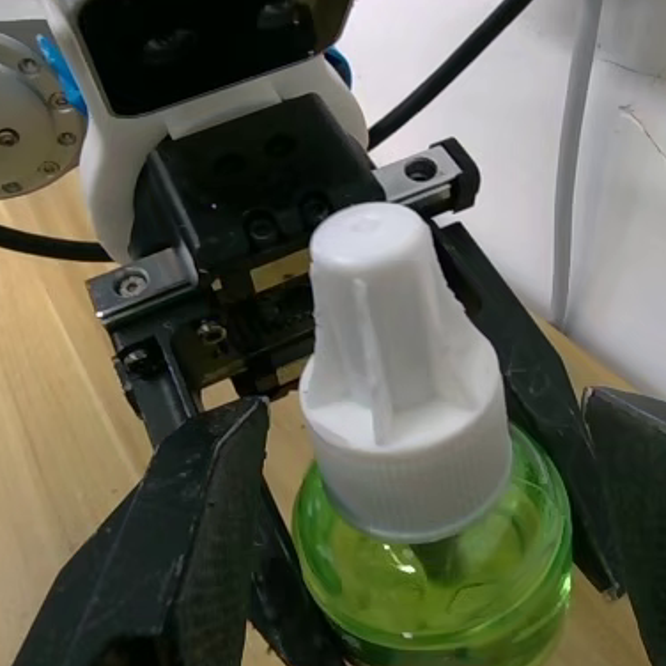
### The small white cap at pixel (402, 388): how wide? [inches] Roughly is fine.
approx. 1 in

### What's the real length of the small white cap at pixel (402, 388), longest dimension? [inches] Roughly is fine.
approx. 2 in

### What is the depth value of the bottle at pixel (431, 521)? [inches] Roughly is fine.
approx. 4 in

